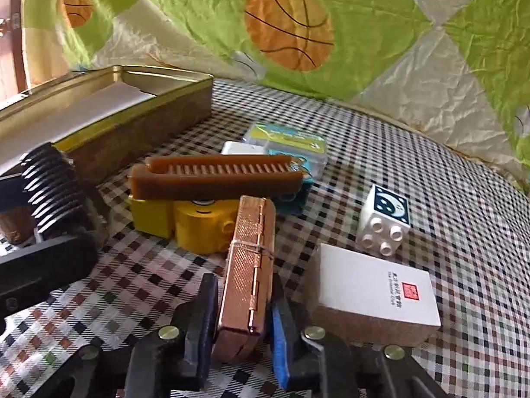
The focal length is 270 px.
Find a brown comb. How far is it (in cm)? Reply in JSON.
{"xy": [176, 177], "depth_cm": 14.0}
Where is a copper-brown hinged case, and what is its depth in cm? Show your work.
Position in the image: (251, 255)
Opposite edges: (225, 277), (271, 284)
Size in pixels = √((271 − 225)² + (284 − 277)²) = 47 px
True size ≈ 1.7 cm
Distance from the camera = focal length × true size ÷ size in pixels = 270 × 1.7 ÷ 47 = 9.8 cm
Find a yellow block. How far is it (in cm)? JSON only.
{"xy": [205, 224], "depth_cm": 14.3}
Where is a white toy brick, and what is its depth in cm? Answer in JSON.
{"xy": [383, 224], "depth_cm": 15.7}
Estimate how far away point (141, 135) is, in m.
0.223
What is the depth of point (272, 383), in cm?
10.4
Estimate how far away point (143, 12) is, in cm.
40.5
